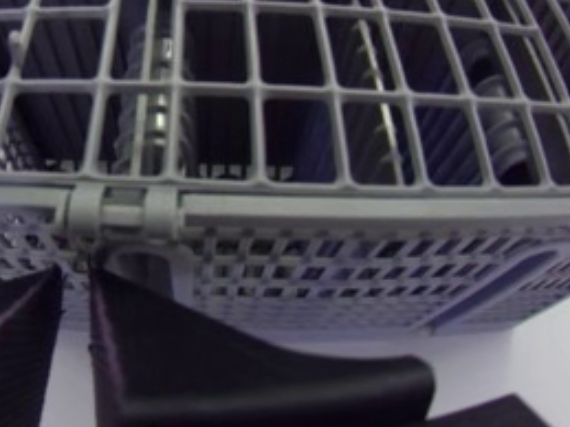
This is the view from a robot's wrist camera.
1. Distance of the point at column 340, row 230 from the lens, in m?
Approximately 0.082 m
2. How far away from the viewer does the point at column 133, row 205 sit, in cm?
Approximately 7.5 cm
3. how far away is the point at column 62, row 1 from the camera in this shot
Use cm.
Approximately 10.8 cm
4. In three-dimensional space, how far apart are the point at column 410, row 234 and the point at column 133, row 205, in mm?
Approximately 52 mm
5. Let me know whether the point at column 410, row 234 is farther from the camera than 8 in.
Nope
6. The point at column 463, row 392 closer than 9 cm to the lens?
Nope
